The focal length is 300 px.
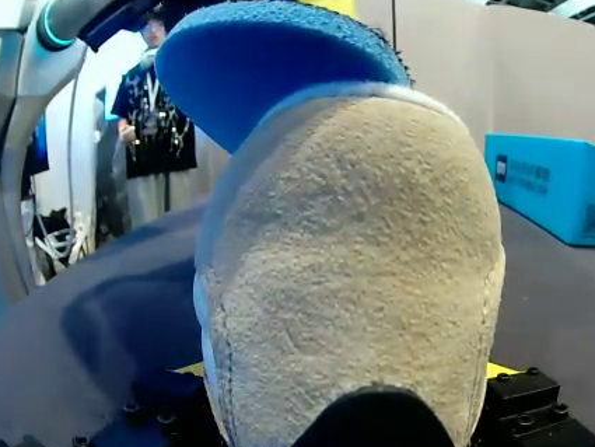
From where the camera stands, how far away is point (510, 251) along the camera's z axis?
263 mm

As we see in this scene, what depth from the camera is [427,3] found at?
1.238m

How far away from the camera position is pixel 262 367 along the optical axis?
0.054 metres

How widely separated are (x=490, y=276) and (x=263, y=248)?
0.053 metres

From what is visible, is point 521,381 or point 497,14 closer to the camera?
point 521,381

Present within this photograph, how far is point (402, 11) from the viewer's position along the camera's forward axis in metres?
1.273

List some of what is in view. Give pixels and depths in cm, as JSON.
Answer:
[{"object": "shoe", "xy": [356, 268], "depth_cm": 5.4}]

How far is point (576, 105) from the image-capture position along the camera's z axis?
42.73 inches

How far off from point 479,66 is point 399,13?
1.879 feet

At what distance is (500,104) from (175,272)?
1.903 meters

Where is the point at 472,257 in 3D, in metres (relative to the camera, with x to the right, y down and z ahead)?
(0.039, 0.007, 0.057)

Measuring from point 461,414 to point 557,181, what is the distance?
1.358 feet

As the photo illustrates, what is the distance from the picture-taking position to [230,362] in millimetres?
57

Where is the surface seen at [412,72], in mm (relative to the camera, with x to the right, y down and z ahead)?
(593, -853, 1388)

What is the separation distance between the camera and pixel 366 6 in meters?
1.351

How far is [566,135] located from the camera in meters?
1.184

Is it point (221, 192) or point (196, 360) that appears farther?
point (196, 360)

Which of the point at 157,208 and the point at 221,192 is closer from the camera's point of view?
the point at 221,192
